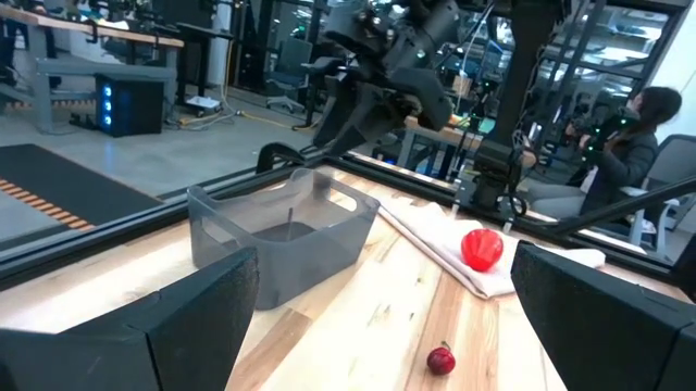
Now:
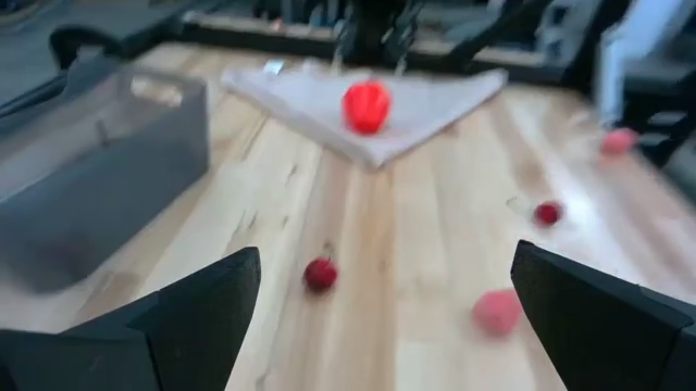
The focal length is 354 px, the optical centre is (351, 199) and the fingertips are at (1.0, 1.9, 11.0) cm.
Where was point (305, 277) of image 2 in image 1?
[428, 359]
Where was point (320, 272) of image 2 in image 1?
[441, 358]
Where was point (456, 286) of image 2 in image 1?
out of view
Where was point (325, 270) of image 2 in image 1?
[446, 358]
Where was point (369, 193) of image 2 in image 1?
[478, 316]
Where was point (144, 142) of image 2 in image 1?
[332, 232]
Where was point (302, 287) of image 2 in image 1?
[425, 366]
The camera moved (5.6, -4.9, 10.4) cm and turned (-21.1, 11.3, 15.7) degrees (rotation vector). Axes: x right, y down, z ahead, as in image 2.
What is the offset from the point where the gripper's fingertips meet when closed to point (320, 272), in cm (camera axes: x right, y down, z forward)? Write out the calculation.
Same point in image 1: (441, 358)
Lens distortion: small
Corrected for the turn = (441, 358) rotated by (21.1, -11.3, -15.7) degrees = (384, 199)
Parallax in y = 199 - 272 = -73 px
Pixels from centre = 199 - 199 = 0 px
Depth = (focal length · move down - pixels from centre · move ahead) / parallax = (354 · (-4.9) - 0 · 10.4) / (-73) = (-1734.6 - 0) / (-73) = -1734.6 / (-73) = 23.8 cm
Right of the camera = (x - centre x) · depth / focal length = (320 - 351) · 23.8 / 354 = -2.1 cm
Down from the camera = (y - centre y) · depth / focal length = (272 - 199) · 23.8 / 354 = 4.9 cm
From the fingertips = (right, down, depth) - fingertips = (-2.1, 4.9, 23.8) - (1.0, 1.9, 11.0) = (-3.1, 3.0, 12.8) cm
Between the fingers? no
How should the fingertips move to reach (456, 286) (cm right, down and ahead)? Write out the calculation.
Same point in image 1: out of view, so can't triangulate
Estimated depth ≈ 26.7 cm
Right of the camera = (x - centre x) · depth / focal length = (456 - 351) · 26.7 / 354 = 7.9 cm
Down from the camera = (y - centre y) · depth / focal length = (286 - 199) · 26.7 / 354 = 6.6 cm
From the fingertips = (right, down, depth) - fingertips = (7.9, 6.6, 26.7) - (1.0, 1.9, 11.0) = (6.9, 4.7, 15.7) cm
Between the fingers? no
